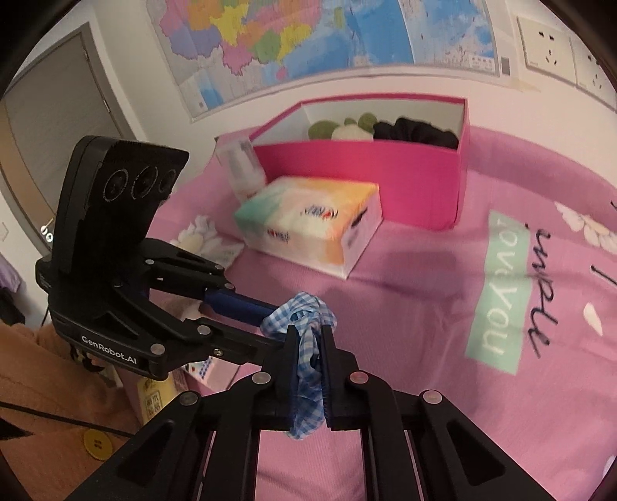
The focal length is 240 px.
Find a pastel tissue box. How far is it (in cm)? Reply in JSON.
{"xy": [309, 224], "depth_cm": 19.2}
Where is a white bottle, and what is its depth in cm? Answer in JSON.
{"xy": [241, 166], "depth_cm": 24.3}
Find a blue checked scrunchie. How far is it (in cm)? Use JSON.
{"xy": [305, 308], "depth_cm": 14.3}
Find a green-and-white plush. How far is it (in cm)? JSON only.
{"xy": [347, 129], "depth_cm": 30.1}
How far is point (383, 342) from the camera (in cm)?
17.0
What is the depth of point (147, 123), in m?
0.889
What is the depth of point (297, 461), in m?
0.126
